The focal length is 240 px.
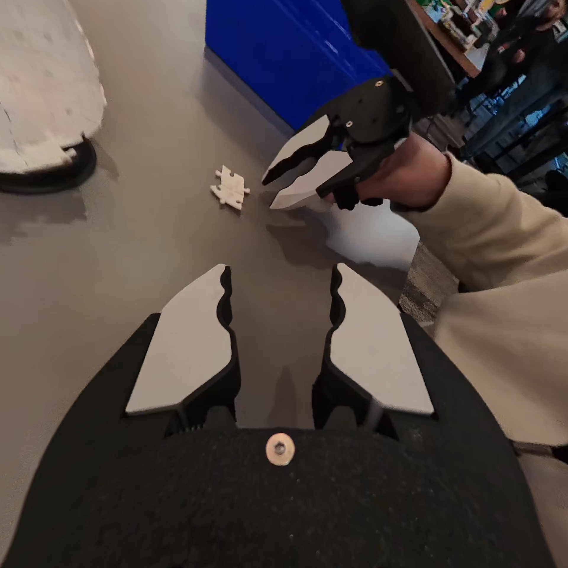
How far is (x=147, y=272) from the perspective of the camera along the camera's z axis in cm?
19.9

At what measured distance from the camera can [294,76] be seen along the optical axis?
317 mm

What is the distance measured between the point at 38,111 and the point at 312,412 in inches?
13.46

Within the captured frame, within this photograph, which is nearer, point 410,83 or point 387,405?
point 387,405

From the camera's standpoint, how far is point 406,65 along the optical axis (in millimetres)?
167

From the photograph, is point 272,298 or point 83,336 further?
point 272,298

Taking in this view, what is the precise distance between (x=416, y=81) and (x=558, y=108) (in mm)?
4601

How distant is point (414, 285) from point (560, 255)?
1405 mm

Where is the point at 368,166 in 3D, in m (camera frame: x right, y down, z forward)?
(0.073, -0.102, 0.206)

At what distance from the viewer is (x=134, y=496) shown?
1.68 inches

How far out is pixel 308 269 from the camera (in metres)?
0.276

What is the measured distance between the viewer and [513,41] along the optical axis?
237.6cm

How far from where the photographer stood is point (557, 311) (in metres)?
0.203

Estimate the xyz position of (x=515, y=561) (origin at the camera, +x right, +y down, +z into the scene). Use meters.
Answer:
(0.038, 0.045, 0.039)

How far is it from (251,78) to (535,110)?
3267 mm

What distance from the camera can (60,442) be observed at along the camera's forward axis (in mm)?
54

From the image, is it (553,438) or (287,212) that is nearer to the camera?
(553,438)

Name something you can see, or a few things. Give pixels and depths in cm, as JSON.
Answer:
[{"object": "part-built puzzle ball", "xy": [40, 83], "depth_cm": 18.6}, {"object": "blue box", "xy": [289, 58], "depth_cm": 30.5}]
